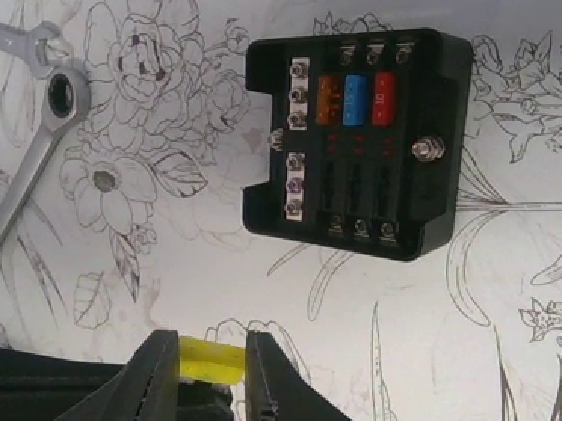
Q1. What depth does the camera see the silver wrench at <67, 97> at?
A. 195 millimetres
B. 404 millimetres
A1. B. 404 millimetres

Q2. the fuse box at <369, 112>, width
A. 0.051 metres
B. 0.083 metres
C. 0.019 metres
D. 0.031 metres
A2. B. 0.083 metres

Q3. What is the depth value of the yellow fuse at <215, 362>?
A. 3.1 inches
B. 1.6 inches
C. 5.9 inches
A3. C. 5.9 inches

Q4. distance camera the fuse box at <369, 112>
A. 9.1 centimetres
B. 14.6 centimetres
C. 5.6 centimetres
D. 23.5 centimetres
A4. D. 23.5 centimetres

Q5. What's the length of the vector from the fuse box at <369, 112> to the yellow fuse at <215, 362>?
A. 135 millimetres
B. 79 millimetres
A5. A. 135 millimetres

